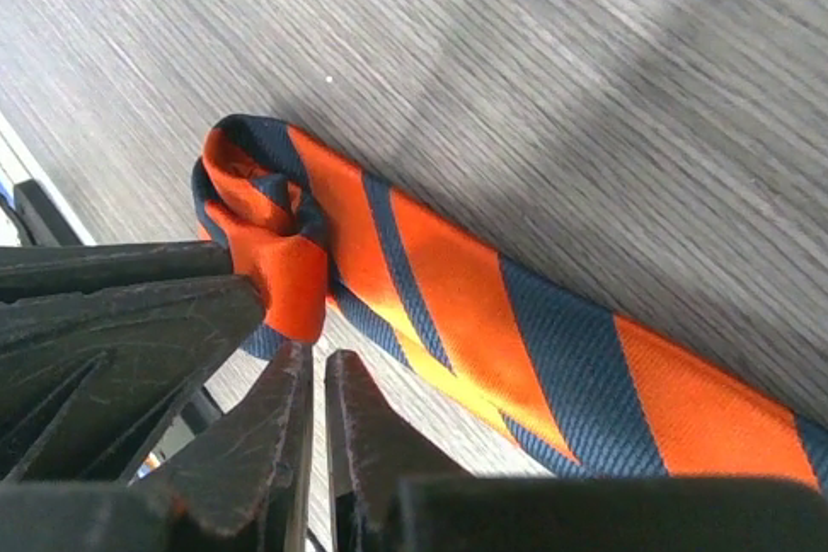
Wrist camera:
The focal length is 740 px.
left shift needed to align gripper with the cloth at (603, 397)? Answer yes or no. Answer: No
